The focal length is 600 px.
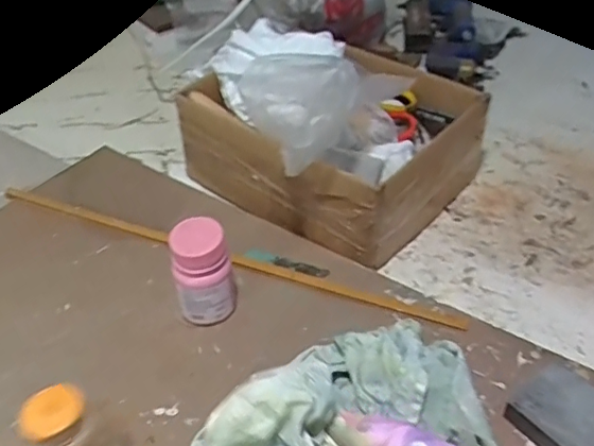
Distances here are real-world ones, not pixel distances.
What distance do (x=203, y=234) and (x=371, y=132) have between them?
0.28 m

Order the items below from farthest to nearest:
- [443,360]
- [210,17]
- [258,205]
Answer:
[210,17], [258,205], [443,360]

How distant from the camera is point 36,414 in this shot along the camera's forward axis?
29.9 centimetres

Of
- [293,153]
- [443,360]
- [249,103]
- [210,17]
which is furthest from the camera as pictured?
[210,17]

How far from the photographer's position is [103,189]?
806 millimetres

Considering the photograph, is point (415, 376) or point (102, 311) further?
point (102, 311)

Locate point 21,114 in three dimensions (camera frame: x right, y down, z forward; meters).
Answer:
(-0.444, -0.175, 0.960)

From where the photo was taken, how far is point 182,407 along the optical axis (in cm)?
53.5

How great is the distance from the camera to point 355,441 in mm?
360

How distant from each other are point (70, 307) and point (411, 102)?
0.50 metres

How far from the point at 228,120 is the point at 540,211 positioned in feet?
1.33

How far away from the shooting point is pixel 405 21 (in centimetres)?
119.9

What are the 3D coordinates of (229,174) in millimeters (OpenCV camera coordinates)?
(-85, -61, 750)

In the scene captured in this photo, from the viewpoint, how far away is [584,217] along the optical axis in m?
0.71

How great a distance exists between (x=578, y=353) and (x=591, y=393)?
80mm

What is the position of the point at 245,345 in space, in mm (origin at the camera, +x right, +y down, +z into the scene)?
(-51, 121, 586)

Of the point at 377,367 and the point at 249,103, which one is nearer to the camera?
the point at 377,367

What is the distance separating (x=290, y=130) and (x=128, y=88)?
1.587ft

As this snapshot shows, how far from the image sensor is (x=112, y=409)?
1.753 ft

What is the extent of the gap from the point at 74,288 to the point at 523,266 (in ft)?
1.64

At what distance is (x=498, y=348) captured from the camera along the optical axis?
0.57m

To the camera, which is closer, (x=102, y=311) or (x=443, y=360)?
(x=443, y=360)

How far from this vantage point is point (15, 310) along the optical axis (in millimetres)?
631
